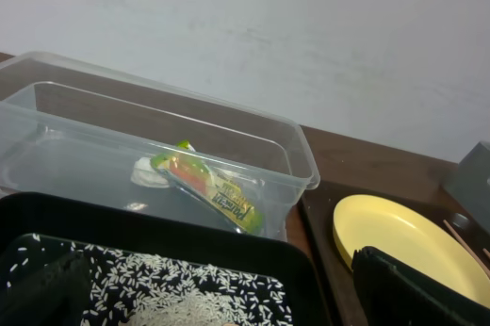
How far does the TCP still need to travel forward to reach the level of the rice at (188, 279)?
approximately 12.3cm
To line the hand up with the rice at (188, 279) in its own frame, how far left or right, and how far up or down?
2.6cm left and 14.3cm down
